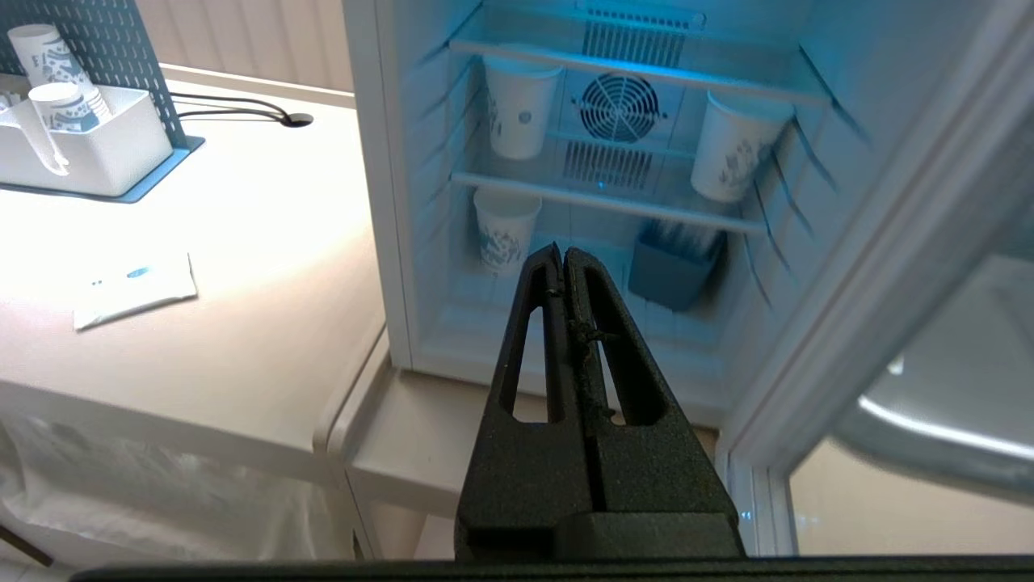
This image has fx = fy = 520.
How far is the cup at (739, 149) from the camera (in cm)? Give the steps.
Actual size ~ 5.9 cm
Opposite edges: (699, 141), (768, 155)
Apparent size = sqrt((768 - 699)**2 + (155 - 141)**2) = 70 px
Depth = focal length * actual size / apparent size = 520 * 5.9 / 70 = 43.8 cm
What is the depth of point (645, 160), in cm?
57.2
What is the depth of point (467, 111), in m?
0.487
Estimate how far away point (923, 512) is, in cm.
49.9
